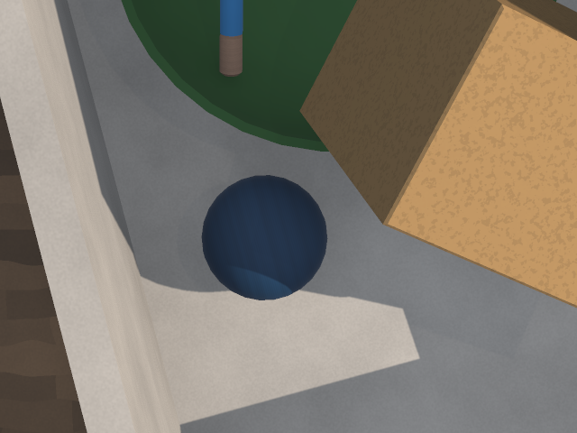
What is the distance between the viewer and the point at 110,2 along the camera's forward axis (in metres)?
0.623

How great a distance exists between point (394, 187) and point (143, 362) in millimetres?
96

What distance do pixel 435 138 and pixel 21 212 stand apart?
0.193m

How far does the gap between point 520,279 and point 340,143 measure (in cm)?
6.9

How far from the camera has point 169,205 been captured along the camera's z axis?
24.21 inches

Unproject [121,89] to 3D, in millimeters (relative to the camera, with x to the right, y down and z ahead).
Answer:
(-55, -42, 619)

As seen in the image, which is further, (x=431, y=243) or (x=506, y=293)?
(x=506, y=293)

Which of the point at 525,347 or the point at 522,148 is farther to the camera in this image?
the point at 525,347

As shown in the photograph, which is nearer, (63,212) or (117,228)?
(63,212)

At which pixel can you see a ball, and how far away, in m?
(264,237), 0.574 m

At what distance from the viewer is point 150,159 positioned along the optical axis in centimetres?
61.7

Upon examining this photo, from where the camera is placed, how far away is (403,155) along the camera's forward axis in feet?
1.582

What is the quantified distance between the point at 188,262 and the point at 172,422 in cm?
6.1

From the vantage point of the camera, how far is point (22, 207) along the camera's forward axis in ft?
2.025

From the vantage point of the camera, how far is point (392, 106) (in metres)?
0.501

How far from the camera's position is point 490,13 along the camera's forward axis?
467mm

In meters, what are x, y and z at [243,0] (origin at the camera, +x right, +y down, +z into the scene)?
(-0.015, -0.071, 0.618)

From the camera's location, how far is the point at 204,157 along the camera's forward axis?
617mm
